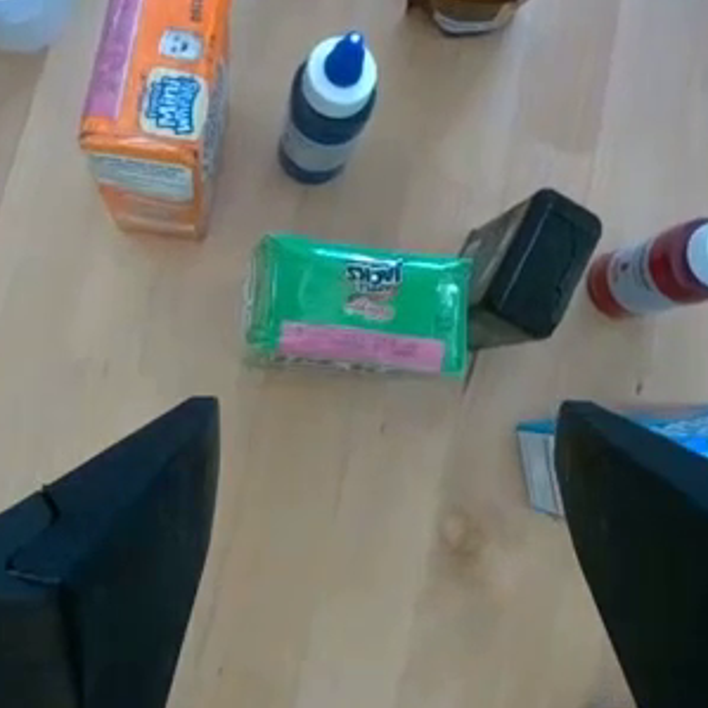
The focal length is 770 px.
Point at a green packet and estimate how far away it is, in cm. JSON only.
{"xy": [351, 306], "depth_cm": 24.7}
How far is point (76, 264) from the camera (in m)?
0.361
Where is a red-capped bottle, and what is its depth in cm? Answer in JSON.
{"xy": [704, 256], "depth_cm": 30.2}
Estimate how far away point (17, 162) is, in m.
0.364
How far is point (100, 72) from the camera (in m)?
0.250
